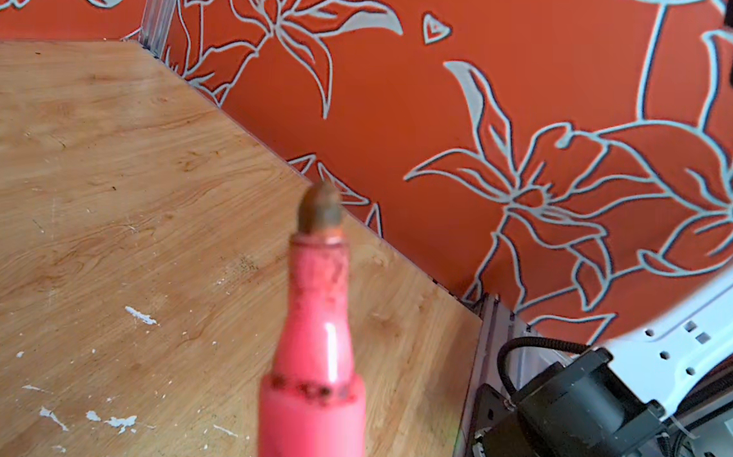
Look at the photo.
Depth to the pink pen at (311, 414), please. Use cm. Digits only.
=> 5.4
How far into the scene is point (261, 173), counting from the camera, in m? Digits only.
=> 0.619
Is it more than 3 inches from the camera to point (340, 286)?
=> No
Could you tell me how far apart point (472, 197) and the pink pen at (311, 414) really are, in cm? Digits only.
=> 66.3
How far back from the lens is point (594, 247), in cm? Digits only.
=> 66.7
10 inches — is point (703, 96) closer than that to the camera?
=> No
